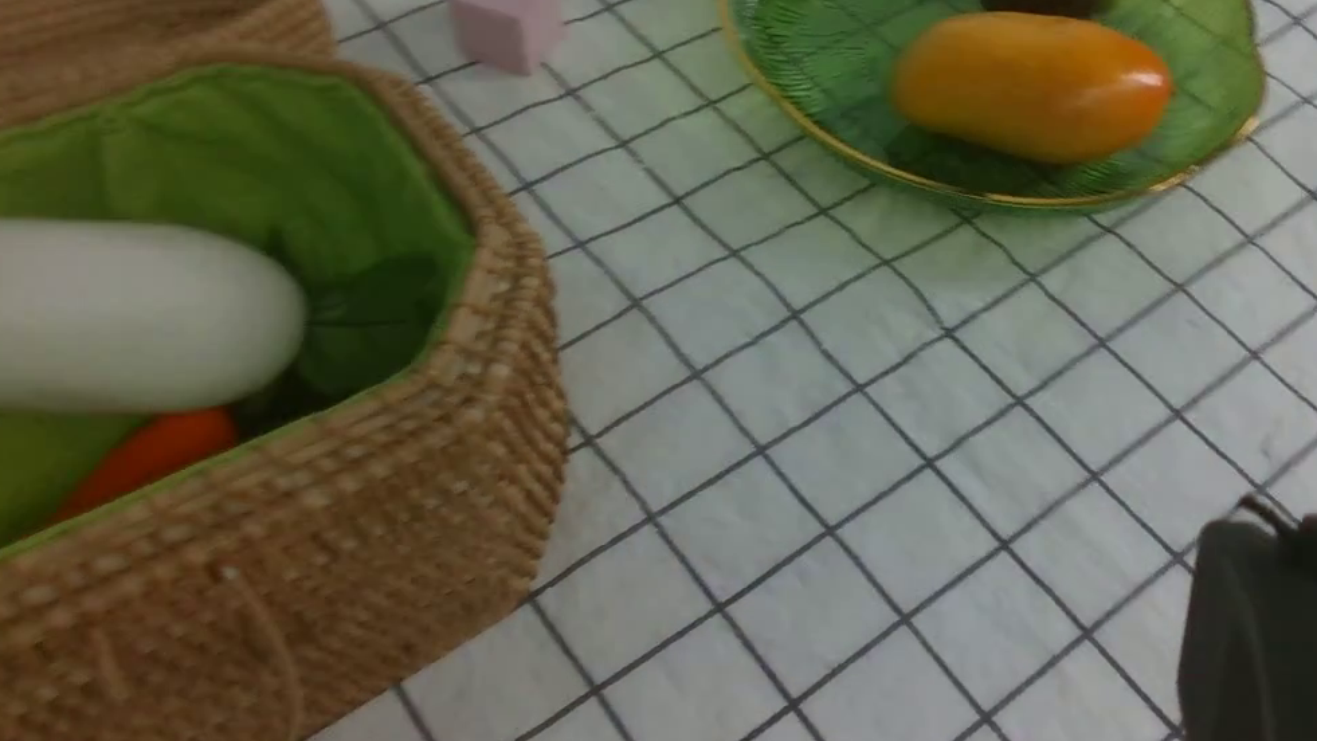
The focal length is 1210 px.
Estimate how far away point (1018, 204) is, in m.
0.499
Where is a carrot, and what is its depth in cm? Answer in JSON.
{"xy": [185, 436], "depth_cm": 37.2}
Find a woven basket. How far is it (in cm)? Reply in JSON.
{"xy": [168, 640], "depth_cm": 29.3}
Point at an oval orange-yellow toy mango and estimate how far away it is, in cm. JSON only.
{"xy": [1039, 87], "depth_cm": 50.0}
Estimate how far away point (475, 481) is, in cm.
33.8
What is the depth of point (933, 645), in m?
0.408
